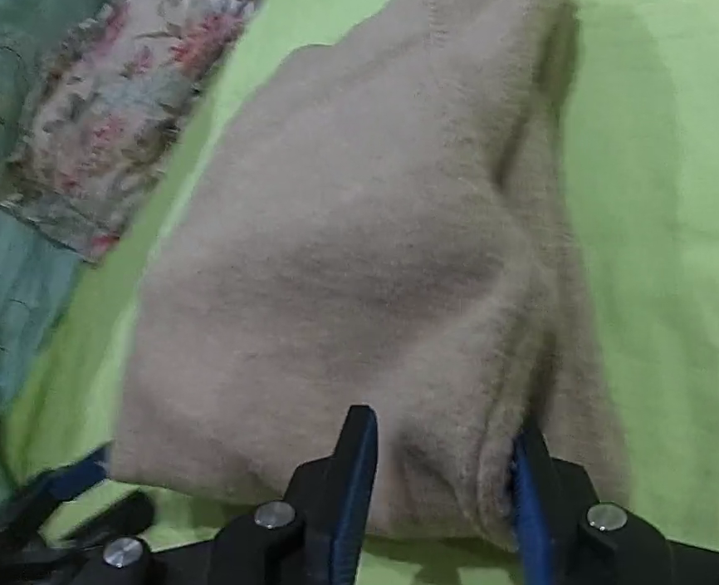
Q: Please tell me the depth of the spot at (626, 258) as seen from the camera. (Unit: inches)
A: 5.9
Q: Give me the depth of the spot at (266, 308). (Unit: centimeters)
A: 17.2
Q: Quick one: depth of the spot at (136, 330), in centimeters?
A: 23.3
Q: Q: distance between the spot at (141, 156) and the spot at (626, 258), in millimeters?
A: 609
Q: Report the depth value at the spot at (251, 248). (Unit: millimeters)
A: 178
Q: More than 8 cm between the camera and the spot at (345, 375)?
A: yep
